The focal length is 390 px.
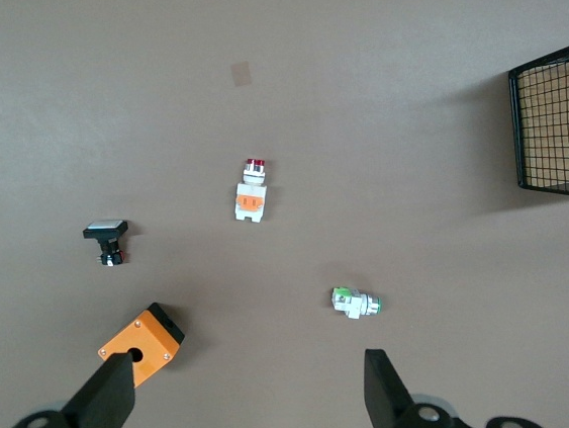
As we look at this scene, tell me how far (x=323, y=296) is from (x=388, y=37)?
1.181ft

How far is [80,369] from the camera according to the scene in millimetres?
591

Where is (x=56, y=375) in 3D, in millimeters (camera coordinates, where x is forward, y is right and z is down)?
(593, -353, 250)

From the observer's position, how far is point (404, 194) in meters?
0.54

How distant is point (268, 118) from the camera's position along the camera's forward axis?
1.722 feet

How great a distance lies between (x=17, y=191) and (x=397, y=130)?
53.9 cm

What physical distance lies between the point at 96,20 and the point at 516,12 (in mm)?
544

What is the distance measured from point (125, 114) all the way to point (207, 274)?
0.25 m

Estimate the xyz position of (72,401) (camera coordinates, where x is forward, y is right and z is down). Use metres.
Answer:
(0.116, -0.064, 0.056)

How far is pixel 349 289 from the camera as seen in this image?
0.56 meters

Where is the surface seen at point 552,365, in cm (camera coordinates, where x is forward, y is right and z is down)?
(57.5, 39.0, 22.1)

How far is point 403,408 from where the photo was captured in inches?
4.48

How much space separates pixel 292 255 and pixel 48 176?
1.192 ft

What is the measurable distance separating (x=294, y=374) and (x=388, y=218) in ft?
0.89

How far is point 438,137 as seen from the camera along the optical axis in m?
0.53

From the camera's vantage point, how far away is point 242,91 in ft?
1.70

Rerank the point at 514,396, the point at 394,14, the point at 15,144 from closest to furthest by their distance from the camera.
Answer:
the point at 394,14, the point at 15,144, the point at 514,396

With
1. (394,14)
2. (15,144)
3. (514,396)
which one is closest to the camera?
(394,14)

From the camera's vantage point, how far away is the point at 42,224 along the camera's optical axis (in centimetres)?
55.4

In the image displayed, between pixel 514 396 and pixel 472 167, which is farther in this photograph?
pixel 514 396

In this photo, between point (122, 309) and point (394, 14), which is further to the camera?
point (122, 309)

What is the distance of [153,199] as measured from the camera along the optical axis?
0.55m

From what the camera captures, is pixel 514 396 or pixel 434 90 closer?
pixel 434 90
